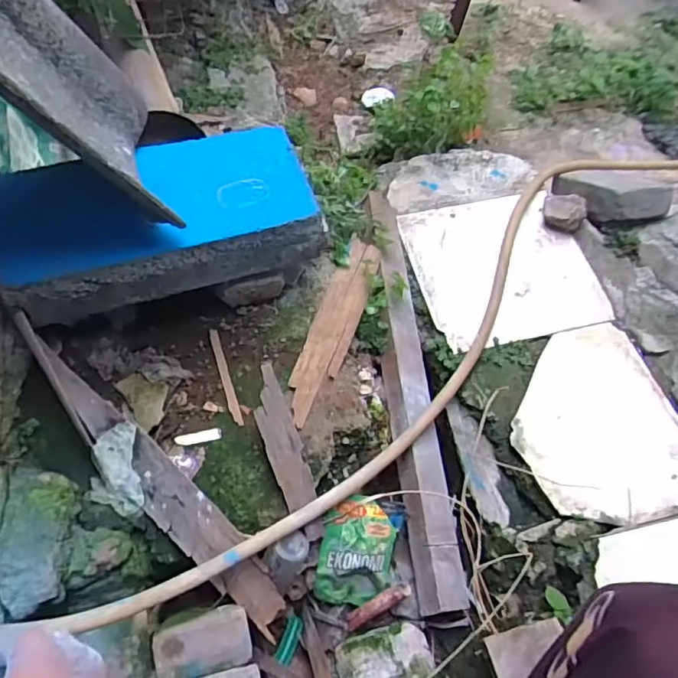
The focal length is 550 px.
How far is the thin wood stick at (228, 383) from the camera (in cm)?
78.4
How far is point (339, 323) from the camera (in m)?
0.822
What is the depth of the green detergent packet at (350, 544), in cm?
74.5
